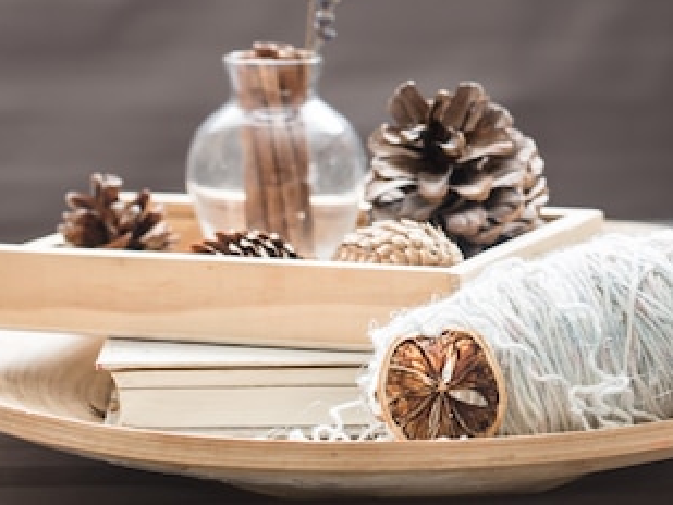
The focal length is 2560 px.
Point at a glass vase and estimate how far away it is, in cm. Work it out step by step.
Location: (277, 157)
Edge pixels: (240, 51), (316, 257)
Apparent size = sqrt((316 - 240)^2 + (257 - 51)^2) = 220 px
Physical size: about 10.7 cm
Depth = focal length * physical size / apparent size = 2560 * 10.7 / 220 = 124.5 cm
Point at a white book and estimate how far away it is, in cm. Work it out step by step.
Location: (231, 386)
Edge pixels: (96, 366), (360, 390)
Apparent size = sqrt((360 - 96)^2 + (390 - 366)^2) = 265 px
Physical size: about 11.2 cm
Depth = focal length * physical size / apparent size = 2560 * 11.2 / 265 = 108.2 cm
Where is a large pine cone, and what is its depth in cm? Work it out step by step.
Location: (456, 168)
Edge pixels: (377, 129), (541, 207)
Apparent size = sqrt((541 - 377)^2 + (207 - 129)^2) = 182 px
Physical size: about 8.5 cm
Depth = focal length * physical size / apparent size = 2560 * 8.5 / 182 = 119.6 cm
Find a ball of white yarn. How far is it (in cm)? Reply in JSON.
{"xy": [621, 327], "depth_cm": 103.2}
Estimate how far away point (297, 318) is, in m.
1.097
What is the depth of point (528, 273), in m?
1.050
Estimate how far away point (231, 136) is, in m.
1.247
